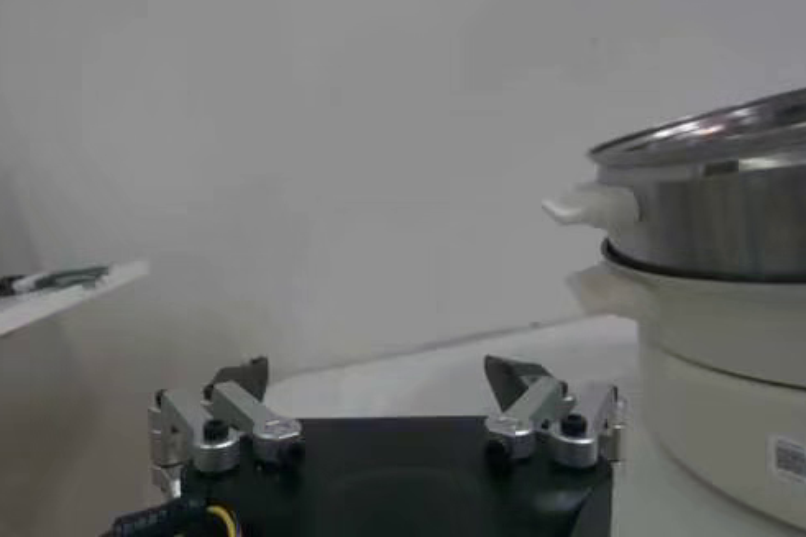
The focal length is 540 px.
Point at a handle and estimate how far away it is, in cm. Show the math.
Location: (601, 206)
Endpoints: (547, 199), (639, 211)
Size in pixels = √((639 − 547)² + (211 − 199)²) = 93 px
Physical size ≈ 6.1 cm
Depth = focal length × physical size ÷ size in pixels = 540 × 6.1 ÷ 93 = 35.4 cm
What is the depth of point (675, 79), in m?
0.613
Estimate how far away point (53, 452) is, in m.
0.866
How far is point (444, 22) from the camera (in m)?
0.649
